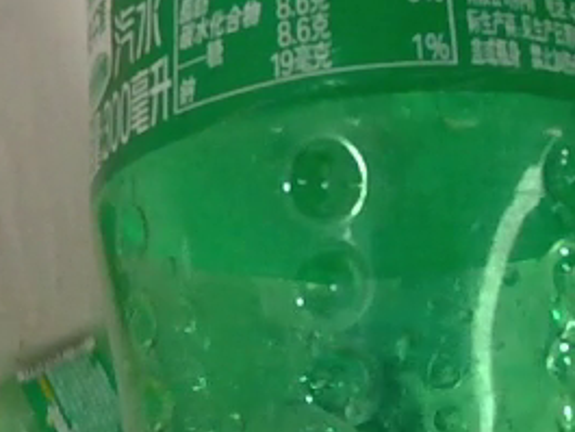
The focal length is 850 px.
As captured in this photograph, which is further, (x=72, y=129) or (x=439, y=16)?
(x=72, y=129)

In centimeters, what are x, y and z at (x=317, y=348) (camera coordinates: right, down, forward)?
(0.2, 1.0, 6.4)

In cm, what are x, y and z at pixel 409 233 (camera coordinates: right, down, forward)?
(0.9, 0.1, 6.3)

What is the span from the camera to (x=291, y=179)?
0.209 ft

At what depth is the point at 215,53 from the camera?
2.63 inches

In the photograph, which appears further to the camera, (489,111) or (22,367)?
(22,367)

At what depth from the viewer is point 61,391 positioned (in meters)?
0.342

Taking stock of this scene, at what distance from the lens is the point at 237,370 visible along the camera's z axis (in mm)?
68

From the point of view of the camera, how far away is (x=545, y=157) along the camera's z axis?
6.6 centimetres

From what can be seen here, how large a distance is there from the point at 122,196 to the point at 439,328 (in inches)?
1.15

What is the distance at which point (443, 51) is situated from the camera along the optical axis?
0.063 m

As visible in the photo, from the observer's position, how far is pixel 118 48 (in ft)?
0.249

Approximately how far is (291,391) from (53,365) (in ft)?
1.004

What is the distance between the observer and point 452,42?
0.064m

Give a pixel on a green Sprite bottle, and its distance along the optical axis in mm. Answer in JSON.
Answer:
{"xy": [395, 350], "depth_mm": 63}
